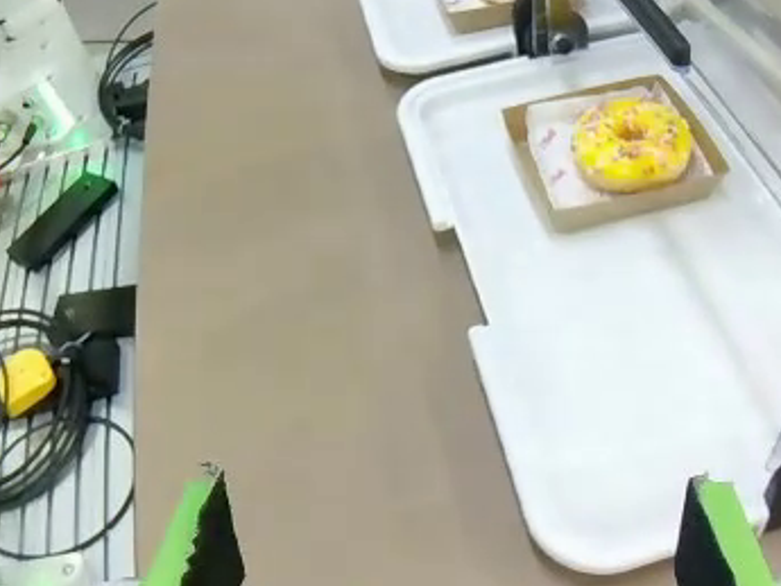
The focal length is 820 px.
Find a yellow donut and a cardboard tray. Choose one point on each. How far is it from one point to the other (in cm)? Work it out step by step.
Yellow donut: at (632, 143), depth ~ 60.7 cm
Cardboard tray: at (693, 188), depth ~ 58.4 cm
Gap across the image ~ 5.5 cm
Depth gap = 60.7 - 58.4 = 2.3 cm
Total distance = sqrt(gap across the image**2 + depth gap**2) = sqrt(5.5**2 + 2.3**2) = 6.0 cm
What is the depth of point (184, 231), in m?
0.674
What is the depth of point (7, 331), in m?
0.813
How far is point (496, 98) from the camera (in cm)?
69.8
